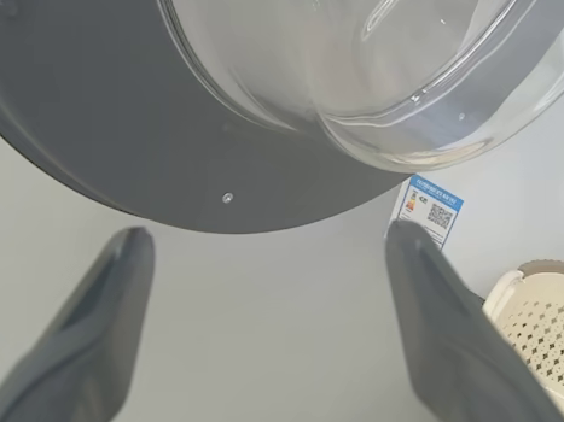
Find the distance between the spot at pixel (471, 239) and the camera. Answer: About 647 millimetres.
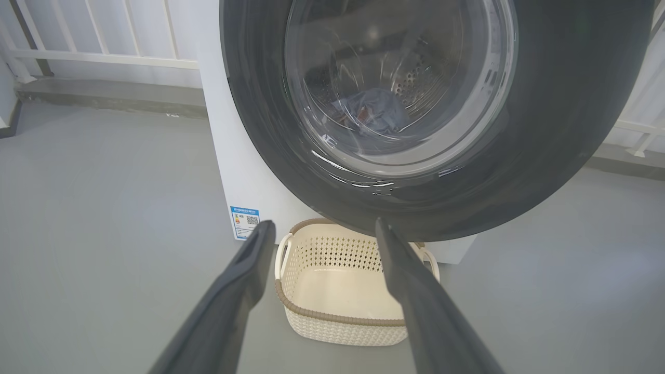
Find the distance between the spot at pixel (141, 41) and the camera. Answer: About 1045 millimetres.
